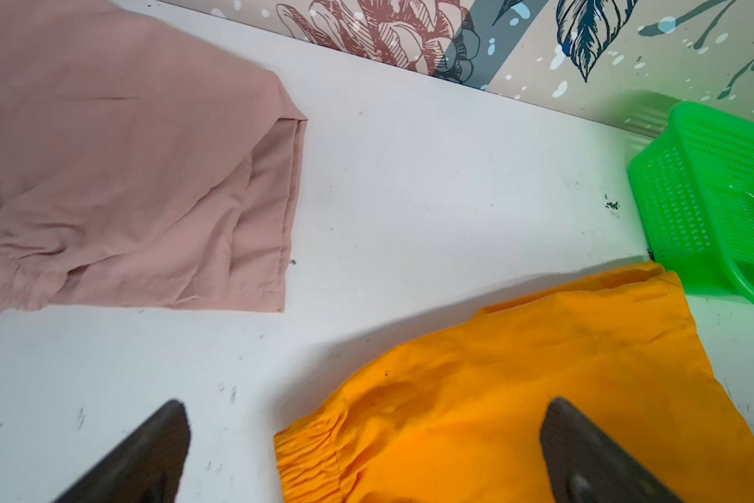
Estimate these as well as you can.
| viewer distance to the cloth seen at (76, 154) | 276mm |
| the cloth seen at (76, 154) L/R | Left |
